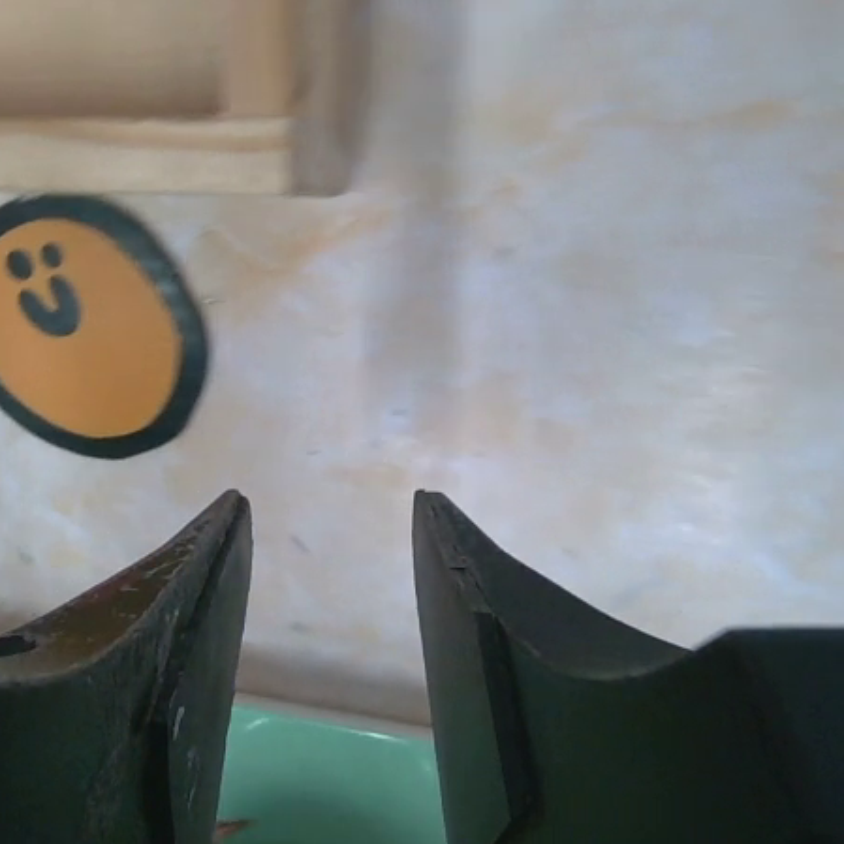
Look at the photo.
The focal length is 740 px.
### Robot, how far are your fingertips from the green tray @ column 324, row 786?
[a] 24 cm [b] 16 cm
b

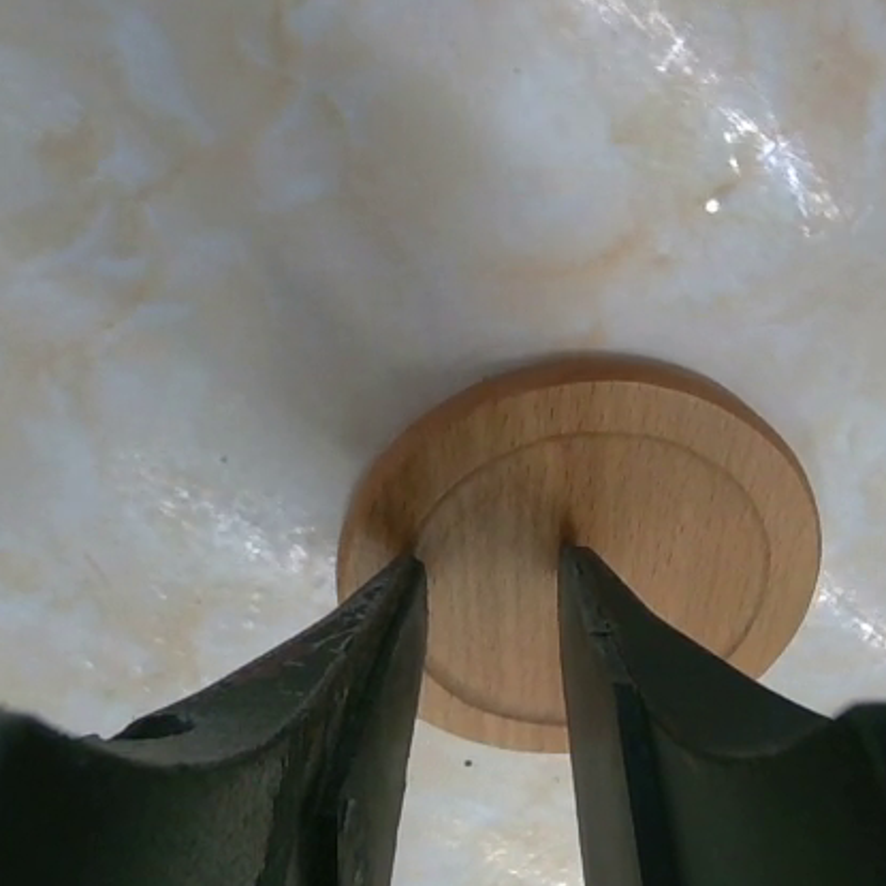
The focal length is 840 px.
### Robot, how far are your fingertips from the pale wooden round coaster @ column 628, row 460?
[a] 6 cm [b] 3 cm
b

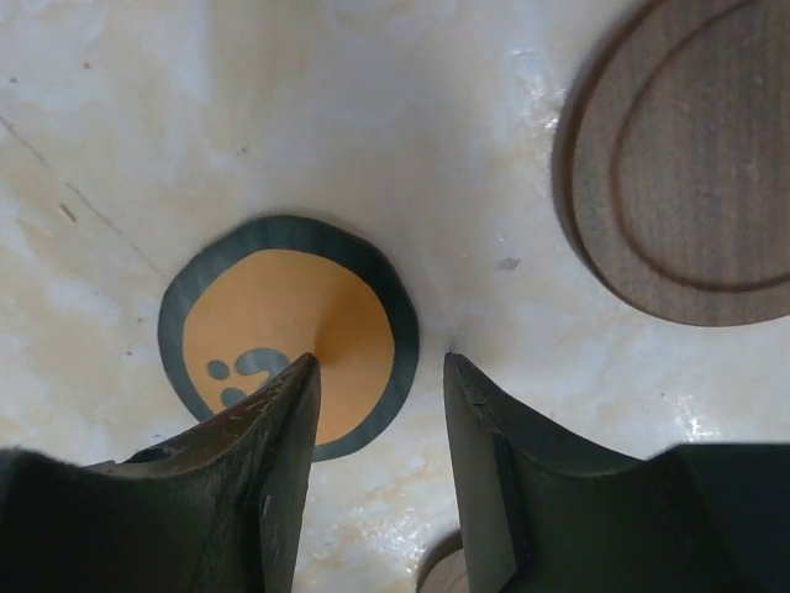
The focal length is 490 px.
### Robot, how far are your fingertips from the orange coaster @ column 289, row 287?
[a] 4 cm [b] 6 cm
a

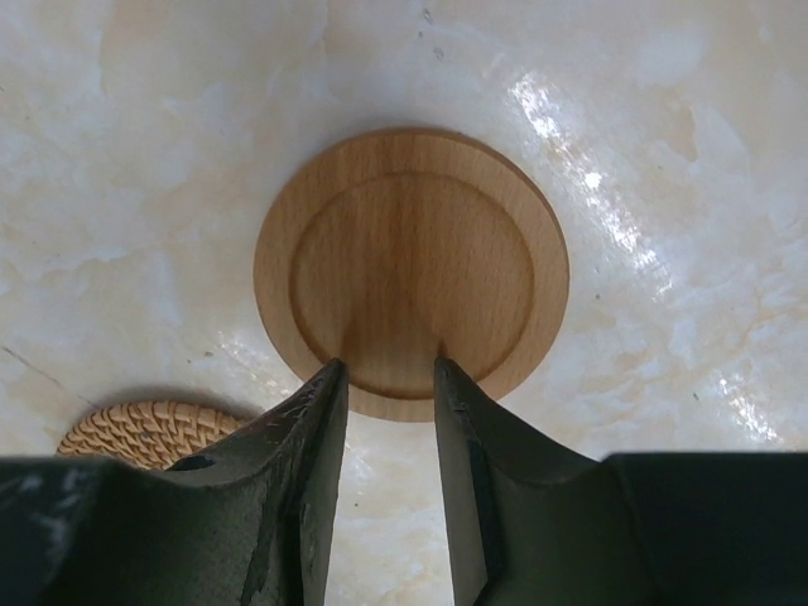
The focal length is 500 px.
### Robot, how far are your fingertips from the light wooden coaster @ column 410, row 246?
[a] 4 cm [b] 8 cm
a

